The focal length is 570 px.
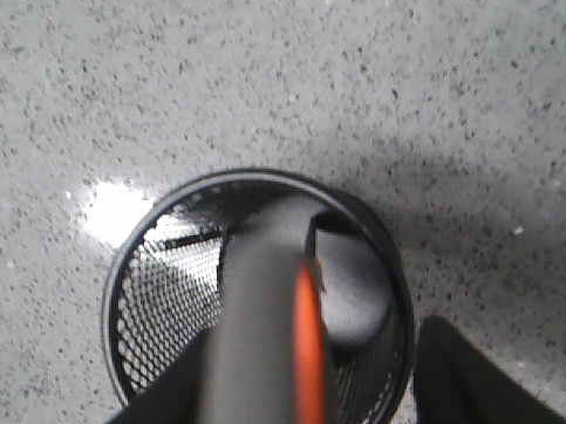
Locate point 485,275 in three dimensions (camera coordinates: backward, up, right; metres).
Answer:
(-0.240, -0.027, 0.086)

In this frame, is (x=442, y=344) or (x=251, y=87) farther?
(x=251, y=87)

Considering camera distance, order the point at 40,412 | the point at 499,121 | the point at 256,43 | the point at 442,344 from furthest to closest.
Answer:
the point at 40,412 → the point at 256,43 → the point at 499,121 → the point at 442,344

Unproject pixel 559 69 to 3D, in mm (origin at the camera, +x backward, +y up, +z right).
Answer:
(-233, 59, 115)

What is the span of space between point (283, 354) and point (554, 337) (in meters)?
0.186

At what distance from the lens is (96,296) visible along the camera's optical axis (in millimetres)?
275

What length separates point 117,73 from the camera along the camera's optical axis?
10.74 inches

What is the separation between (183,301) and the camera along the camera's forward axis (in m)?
0.204

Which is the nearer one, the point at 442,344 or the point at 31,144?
the point at 442,344

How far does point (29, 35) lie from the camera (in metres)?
0.281

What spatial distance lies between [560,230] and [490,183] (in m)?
0.034

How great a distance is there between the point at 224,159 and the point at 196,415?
18.1 centimetres

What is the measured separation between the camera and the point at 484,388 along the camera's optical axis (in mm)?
84

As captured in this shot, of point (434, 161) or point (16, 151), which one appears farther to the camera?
point (16, 151)

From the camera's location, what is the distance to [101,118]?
27.4 cm

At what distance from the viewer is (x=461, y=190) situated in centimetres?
24.2

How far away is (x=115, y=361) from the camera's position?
0.165 meters

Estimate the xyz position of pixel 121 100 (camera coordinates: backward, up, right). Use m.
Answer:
(-0.272, 0.052, -0.074)

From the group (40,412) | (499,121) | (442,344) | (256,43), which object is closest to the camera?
(442,344)

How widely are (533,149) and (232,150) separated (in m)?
0.131

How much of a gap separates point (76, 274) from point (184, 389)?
0.205 m

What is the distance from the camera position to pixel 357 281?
0.243 m

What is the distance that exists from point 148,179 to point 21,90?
0.075m
